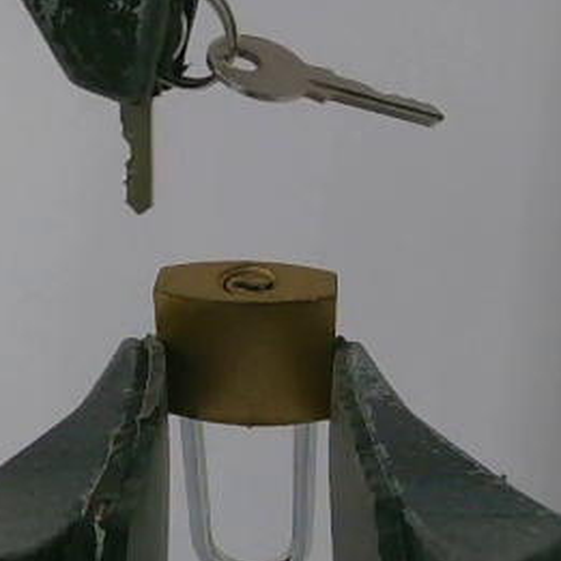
**Question:** Is the small brass padlock at column 246, row 327 wider than 7 centimetres across? Return a boolean.
**Answer:** False

**Question:** In the image, should the silver key at column 254, row 67 move up or down to reach the small brass padlock at column 246, row 327?
**Answer:** Down

